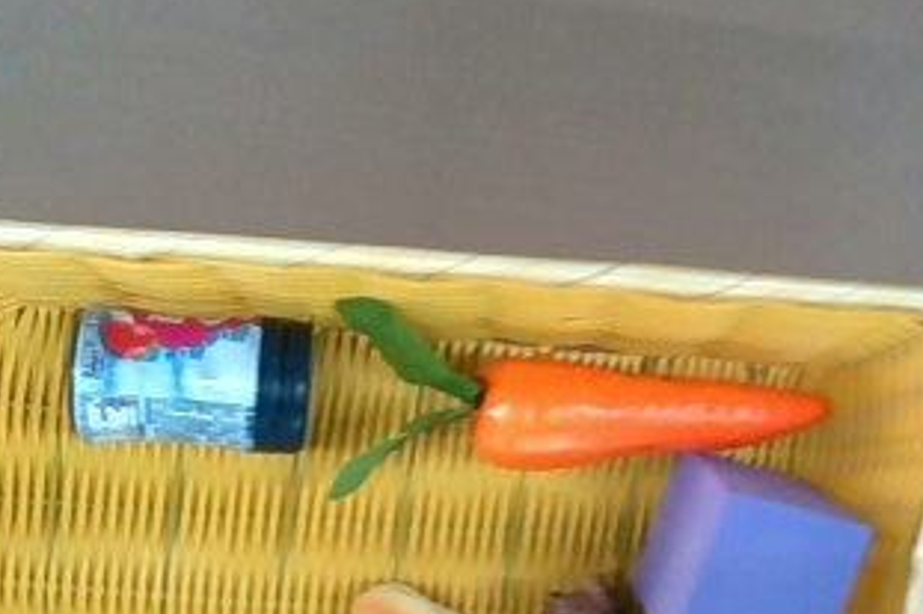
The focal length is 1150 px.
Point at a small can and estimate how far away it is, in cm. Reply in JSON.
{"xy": [191, 381], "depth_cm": 38.5}
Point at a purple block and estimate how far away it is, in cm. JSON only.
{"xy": [752, 568], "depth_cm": 41.3}
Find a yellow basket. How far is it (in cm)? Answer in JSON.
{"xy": [378, 256], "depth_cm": 36.9}
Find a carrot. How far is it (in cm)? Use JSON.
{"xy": [630, 416], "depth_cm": 42.6}
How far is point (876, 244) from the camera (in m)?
0.45
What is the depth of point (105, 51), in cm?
40.6
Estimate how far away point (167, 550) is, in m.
0.45
